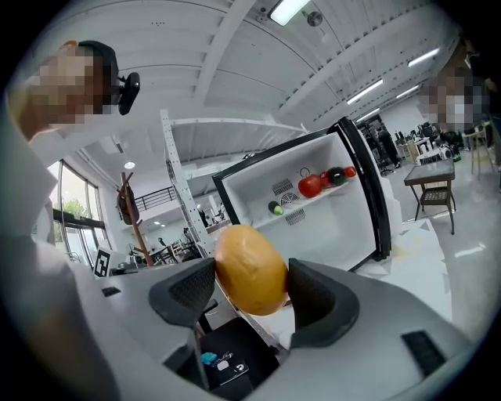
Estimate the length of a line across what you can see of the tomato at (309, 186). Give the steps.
True span ≈ 7.2 cm
Opposite edges: (300, 191), (321, 181)
Span in the image = sqrt((321 - 300)^2 + (191 - 181)^2) = 23 px
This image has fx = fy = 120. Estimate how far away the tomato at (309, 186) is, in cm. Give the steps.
Depth = focal length * true span / span in the image = 120 * 7.2 / 23 = 37.6 cm
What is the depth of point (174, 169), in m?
0.591
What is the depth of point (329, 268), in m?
0.074
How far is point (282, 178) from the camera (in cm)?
50.5
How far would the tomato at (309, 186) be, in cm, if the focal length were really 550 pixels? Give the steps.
Depth = focal length * true span / span in the image = 550 * 7.2 / 23 = 172.2 cm
